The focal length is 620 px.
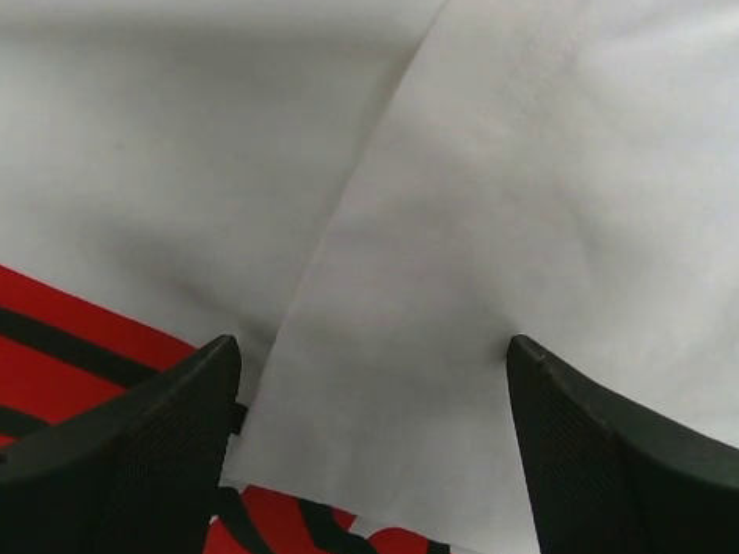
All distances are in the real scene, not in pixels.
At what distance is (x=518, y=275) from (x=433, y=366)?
0.104 ft

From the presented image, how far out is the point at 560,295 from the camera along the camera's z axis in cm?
15.6

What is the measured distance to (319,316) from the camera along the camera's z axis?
0.155 m

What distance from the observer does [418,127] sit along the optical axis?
0.474 feet

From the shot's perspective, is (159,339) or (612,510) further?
(159,339)

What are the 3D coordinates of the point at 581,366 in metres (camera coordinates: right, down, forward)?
(0.056, 0.023, 0.161)

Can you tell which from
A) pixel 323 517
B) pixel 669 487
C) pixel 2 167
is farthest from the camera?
pixel 323 517

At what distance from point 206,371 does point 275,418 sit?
0.046 m

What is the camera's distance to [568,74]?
143mm

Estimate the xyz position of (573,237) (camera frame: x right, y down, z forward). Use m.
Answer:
(0.051, -0.010, 0.152)

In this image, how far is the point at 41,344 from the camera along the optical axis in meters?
0.153

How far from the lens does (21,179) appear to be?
0.144 meters

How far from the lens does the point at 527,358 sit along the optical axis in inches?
5.01

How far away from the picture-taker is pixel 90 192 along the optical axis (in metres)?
0.145

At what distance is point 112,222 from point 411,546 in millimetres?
117

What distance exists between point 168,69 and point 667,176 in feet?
0.398

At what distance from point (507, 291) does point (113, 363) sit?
101 mm

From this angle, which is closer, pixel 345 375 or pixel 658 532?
pixel 658 532

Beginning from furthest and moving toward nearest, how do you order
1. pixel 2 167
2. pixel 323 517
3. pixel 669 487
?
pixel 323 517 > pixel 2 167 > pixel 669 487

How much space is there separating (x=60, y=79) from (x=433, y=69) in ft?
0.278

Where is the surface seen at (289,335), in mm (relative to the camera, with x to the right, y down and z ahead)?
(-20, 15, 156)

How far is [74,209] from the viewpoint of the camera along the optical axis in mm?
146

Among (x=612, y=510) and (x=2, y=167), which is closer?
(x=612, y=510)
